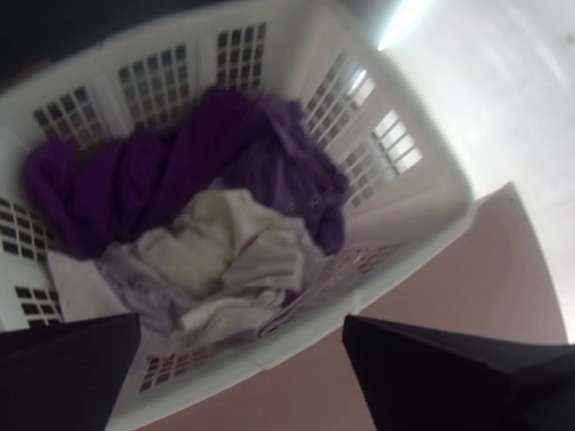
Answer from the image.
Input: So how far is pixel x=484, y=126 from the basket at x=295, y=334? Write numbers in words.
Output: Fifty-three centimetres
Input: Pixel x=231, y=295 is how far from pixel x=227, y=130? Write numbers in words.
Output: Twenty-eight centimetres
Input: What's the z-distance of pixel x=26, y=172 from the camera? Write numbers in words.
Output: Thirty-five centimetres
